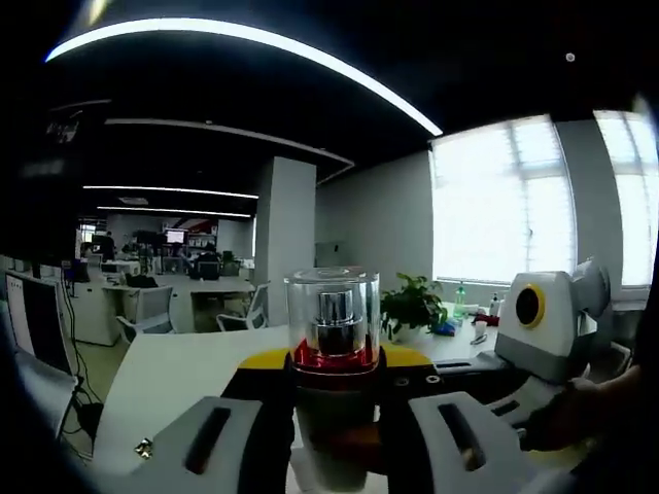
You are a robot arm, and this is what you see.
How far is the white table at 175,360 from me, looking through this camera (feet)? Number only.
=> 2.1
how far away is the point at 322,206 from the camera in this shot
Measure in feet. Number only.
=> 14.5
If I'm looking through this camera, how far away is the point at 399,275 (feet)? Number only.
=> 3.7
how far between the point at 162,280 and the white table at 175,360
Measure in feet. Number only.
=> 7.6
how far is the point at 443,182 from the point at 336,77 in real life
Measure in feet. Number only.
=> 5.8
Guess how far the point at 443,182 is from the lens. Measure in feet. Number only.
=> 7.8
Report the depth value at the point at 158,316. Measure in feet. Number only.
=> 4.6
